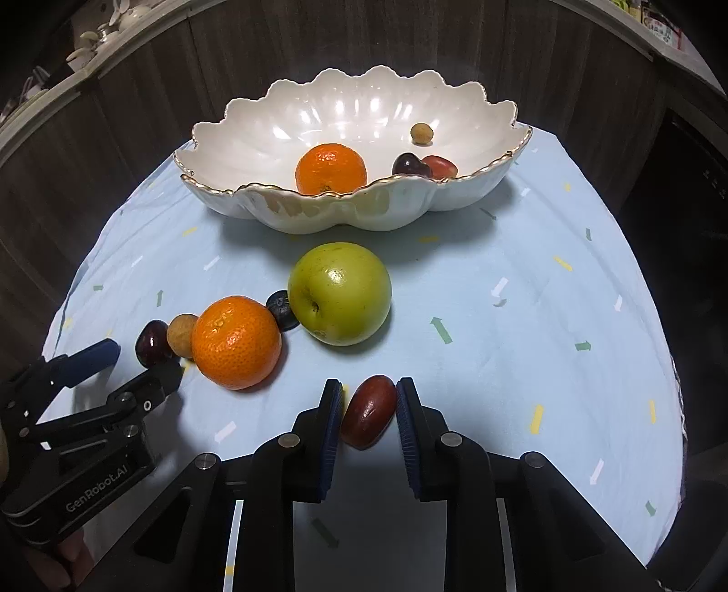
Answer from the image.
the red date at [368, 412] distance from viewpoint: 108mm
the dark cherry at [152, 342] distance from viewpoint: 123mm
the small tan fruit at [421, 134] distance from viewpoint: 227mm
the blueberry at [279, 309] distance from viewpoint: 141mm
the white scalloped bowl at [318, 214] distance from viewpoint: 131mm
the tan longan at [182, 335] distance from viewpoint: 125mm
